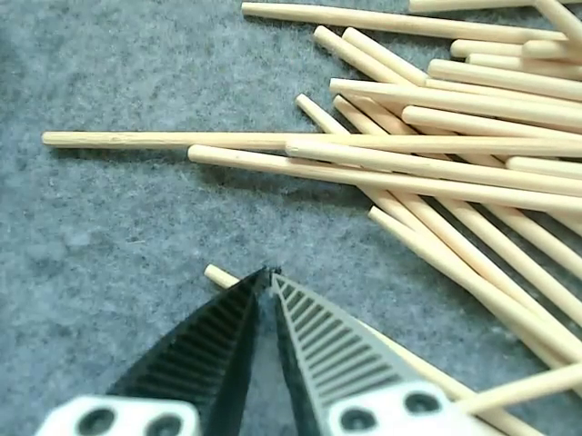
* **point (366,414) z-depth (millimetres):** 74
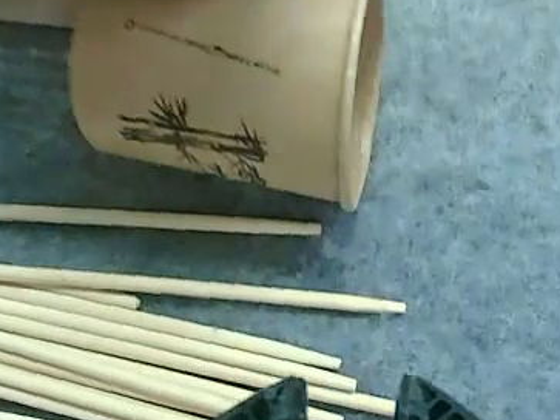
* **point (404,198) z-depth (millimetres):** 255
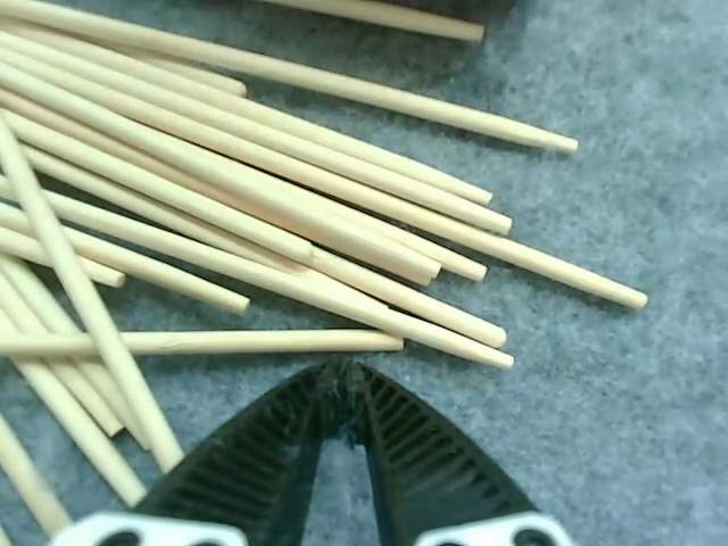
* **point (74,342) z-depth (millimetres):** 123
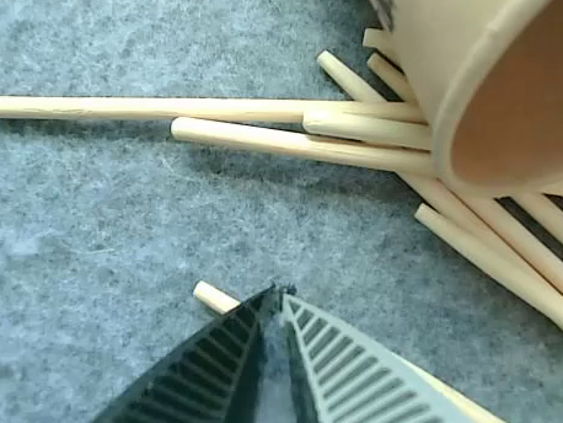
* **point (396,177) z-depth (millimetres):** 138
